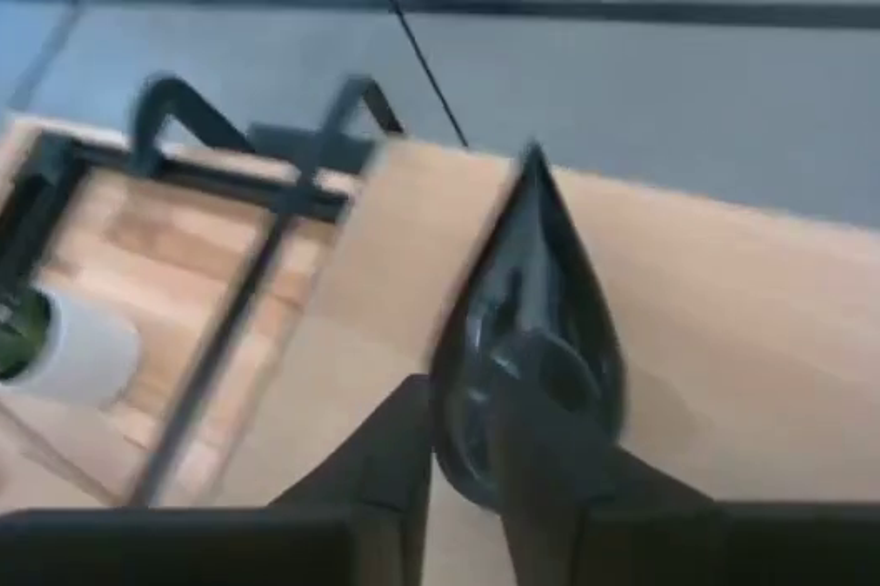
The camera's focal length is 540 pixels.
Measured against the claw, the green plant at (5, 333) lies left.
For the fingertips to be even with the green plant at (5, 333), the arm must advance 23.8 centimeters.
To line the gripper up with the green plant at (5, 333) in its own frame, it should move 28.7 centimeters left and 9.1 centimeters down.
